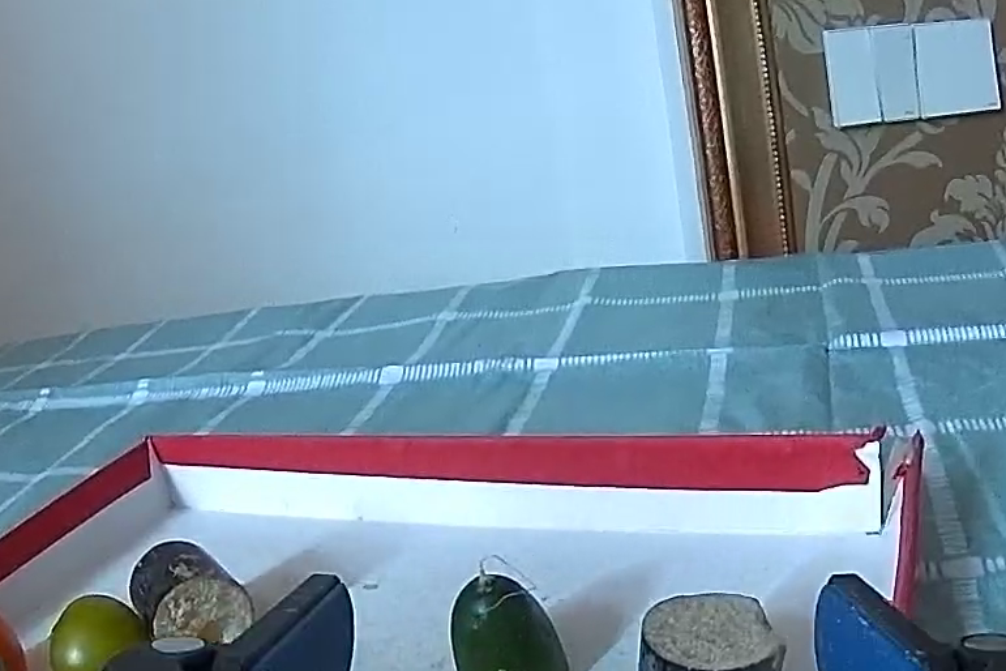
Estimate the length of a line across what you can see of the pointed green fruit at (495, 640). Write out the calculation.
Actual span ~ 2.9 cm
Endpoints: (454, 661), (549, 614)
Span in pixels = sqrt((549 - 454)**2 + (661 - 614)**2) = 106 px
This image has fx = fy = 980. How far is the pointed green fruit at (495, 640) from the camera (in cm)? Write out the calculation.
Depth = focal length * actual span / span in pixels = 980 * 2.9 / 106 = 26.8 cm
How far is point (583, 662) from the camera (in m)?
0.27
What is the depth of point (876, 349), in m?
0.46
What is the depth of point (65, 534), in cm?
35.2
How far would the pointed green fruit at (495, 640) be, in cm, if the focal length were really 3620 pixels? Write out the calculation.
Depth = focal length * actual span / span in pixels = 3620 * 2.9 / 106 = 99.0 cm
